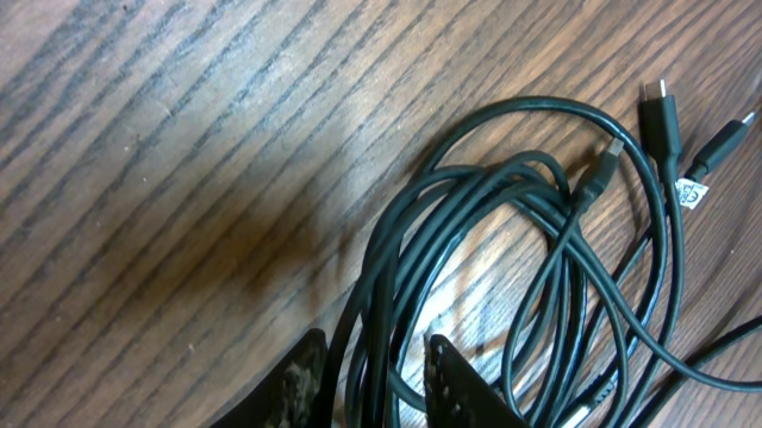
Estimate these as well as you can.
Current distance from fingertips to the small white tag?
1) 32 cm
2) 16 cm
2
